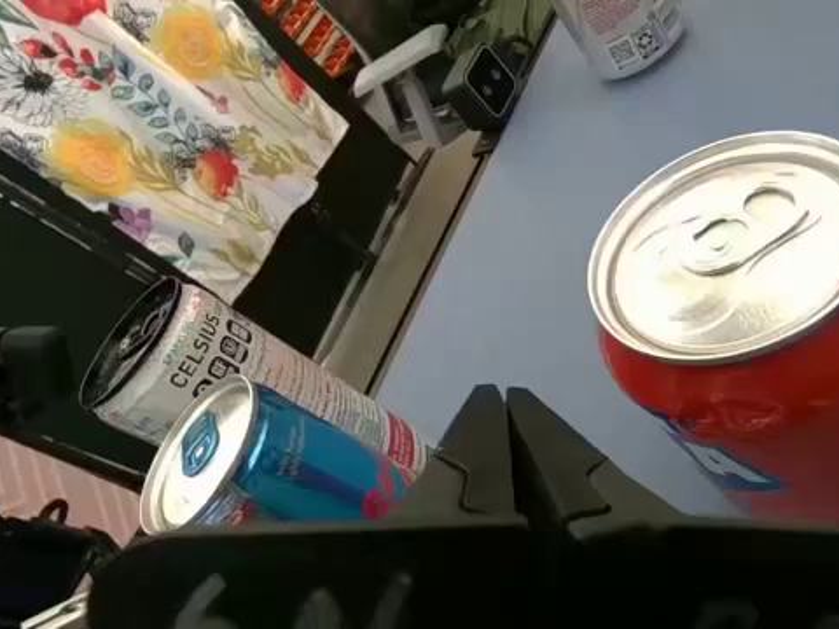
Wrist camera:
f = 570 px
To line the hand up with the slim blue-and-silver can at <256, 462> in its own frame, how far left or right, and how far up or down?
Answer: Go 6.6 cm to the left and 3.8 cm down.
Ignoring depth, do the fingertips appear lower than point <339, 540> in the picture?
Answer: No.
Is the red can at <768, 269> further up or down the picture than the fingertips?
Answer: In the picture, the red can at <768, 269> appears further up.
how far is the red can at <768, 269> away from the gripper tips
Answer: Distance is 5.3 cm.
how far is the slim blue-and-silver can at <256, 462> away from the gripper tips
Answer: Distance is 8.6 cm.
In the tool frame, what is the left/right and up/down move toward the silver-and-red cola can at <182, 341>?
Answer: In the end effector's frame, pointing the fingers straight at the silver-and-red cola can at <182, 341> calls for a shift of 10.3 cm to the left and 2.0 cm down.
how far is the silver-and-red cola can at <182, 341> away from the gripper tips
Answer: Distance is 13.4 cm.
